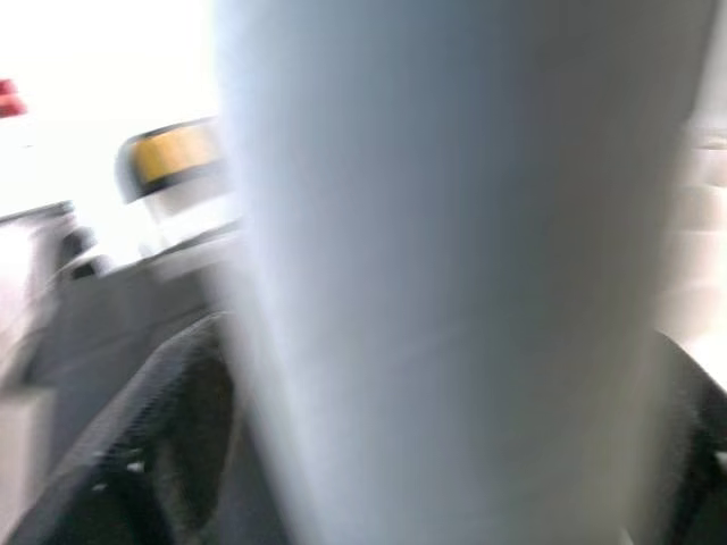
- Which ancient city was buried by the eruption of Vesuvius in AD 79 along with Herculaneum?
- Pompeii
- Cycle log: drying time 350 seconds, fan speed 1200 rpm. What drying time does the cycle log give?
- The drying time is 350 seconds.
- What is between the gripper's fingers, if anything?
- A large, smooth, blurry grey object is between the fingers.
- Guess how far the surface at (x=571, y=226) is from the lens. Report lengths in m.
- 0.05 metres
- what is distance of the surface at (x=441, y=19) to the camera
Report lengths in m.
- 0.05 metres
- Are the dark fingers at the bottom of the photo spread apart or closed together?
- They are spread apart.
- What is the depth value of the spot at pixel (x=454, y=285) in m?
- 0.05 metres
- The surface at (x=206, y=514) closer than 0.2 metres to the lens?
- yes
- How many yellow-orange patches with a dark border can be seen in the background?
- Just one
